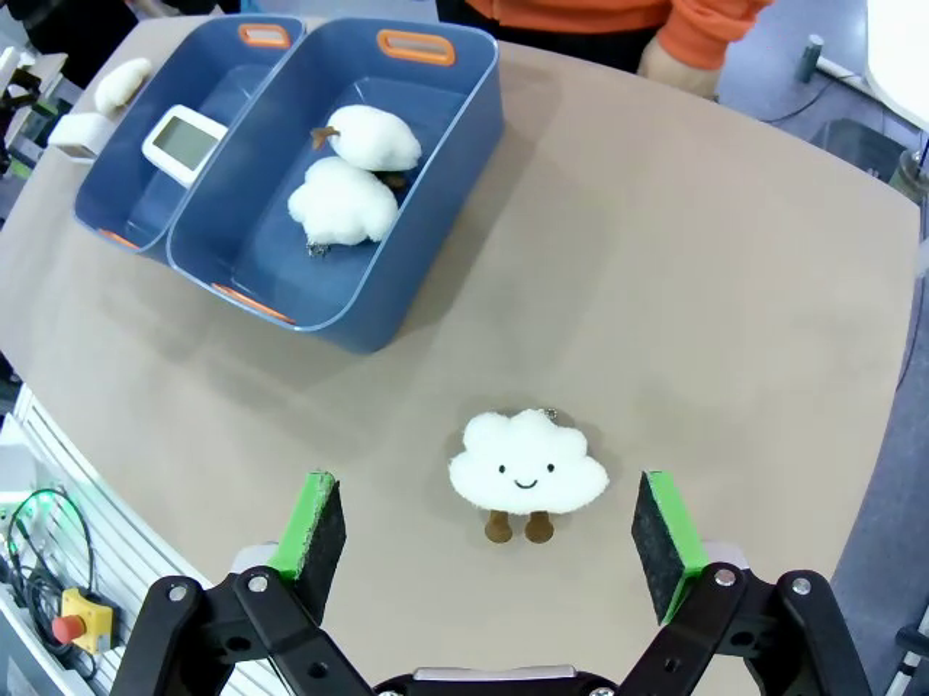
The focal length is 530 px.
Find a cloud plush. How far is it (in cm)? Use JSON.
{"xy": [524, 464], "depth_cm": 33.2}
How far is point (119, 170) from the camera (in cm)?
48.2
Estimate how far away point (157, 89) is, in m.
0.474
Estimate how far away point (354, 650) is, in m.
0.366
